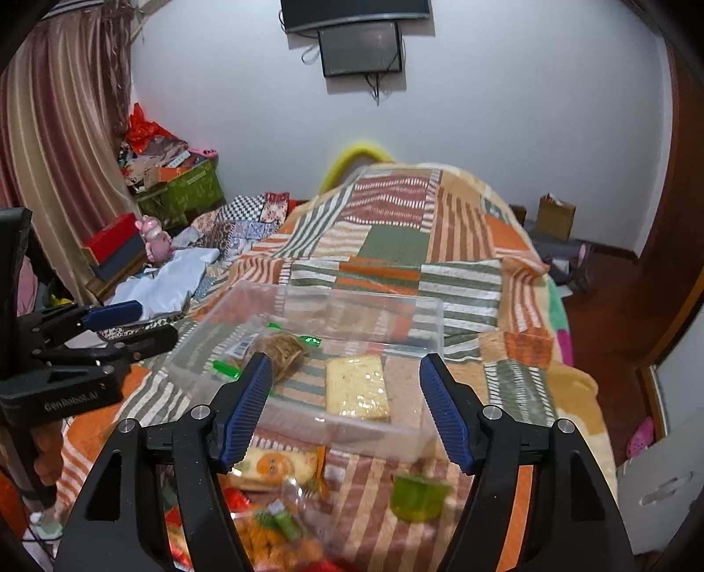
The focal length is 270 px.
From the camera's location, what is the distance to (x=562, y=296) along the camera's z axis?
1.069 metres

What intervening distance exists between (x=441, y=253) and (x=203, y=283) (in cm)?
67.1

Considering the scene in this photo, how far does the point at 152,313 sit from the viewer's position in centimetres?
61.7

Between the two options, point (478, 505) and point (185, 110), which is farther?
point (185, 110)

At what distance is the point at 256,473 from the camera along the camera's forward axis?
0.177 meters

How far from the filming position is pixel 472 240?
44.9cm

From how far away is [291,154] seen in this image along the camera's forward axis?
4.768 ft

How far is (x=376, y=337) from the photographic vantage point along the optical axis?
338 mm

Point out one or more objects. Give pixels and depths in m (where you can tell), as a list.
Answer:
- green-edged snack packet (282, 352): 0.293 m
- green jelly cup (416, 497): 0.155 m
- clear plastic box (304, 420)
- orange packet (273, 467): 0.187 m

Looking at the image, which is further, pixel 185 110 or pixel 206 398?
pixel 185 110

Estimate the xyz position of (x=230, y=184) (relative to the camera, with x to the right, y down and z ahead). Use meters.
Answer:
(-0.787, -0.744, 1.664)

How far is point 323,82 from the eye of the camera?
1125 millimetres

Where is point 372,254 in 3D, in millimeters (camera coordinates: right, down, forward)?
(44, -62, 439)

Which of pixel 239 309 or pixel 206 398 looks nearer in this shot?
pixel 206 398

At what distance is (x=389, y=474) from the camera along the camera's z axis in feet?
0.656

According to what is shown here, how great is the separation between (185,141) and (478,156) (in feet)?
6.228

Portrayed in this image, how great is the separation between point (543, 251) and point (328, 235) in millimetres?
1192

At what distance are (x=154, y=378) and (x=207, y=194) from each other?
1.573 m
